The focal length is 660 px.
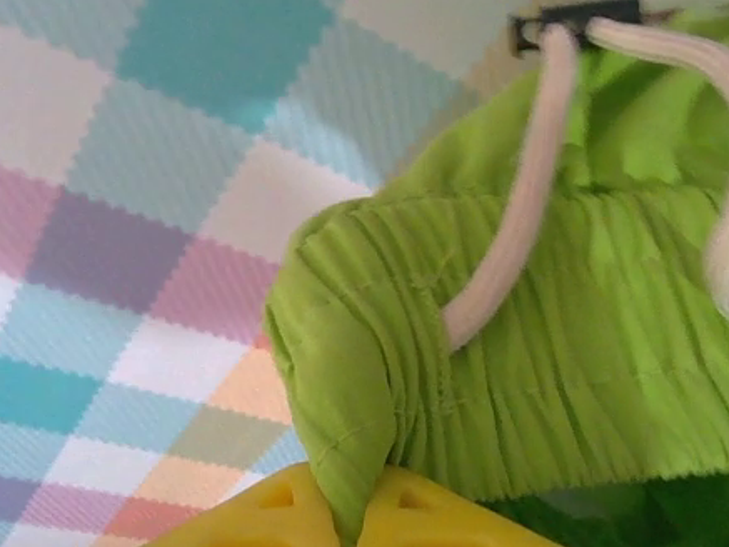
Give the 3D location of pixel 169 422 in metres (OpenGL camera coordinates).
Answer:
(-0.174, -0.133, -0.578)

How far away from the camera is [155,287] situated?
18.08 inches

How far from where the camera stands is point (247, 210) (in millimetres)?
425

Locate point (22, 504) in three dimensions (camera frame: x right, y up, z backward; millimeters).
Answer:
(-339, -229, -636)

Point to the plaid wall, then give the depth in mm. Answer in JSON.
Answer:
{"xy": [62, 107], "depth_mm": 352}

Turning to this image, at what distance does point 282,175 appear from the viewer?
0.410 metres

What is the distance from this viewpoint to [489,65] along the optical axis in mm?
379

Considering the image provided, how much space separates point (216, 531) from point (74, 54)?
32.7 cm

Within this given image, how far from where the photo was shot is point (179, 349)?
0.510 m

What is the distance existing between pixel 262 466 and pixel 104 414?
0.172 m

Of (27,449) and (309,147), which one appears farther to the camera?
(27,449)

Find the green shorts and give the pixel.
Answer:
[613,341]

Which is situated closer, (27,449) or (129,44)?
(129,44)

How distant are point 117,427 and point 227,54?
1.205 feet

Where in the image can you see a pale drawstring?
(529, 190)

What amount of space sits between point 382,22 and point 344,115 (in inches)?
2.35

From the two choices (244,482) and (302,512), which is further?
(244,482)

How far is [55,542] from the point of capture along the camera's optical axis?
70.2cm

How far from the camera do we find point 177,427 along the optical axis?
1.916ft

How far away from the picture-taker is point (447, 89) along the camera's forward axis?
385 millimetres
